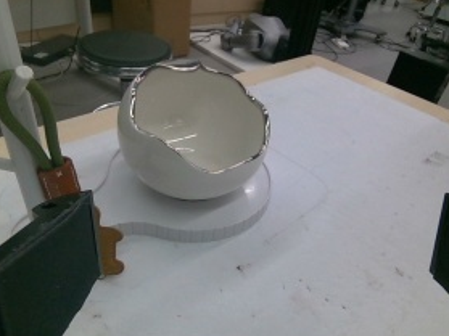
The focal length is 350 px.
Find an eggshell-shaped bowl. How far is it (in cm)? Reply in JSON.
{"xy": [193, 126], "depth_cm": 35.0}
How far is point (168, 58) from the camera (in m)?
1.158
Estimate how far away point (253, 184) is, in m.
0.357
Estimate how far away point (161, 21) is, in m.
2.102
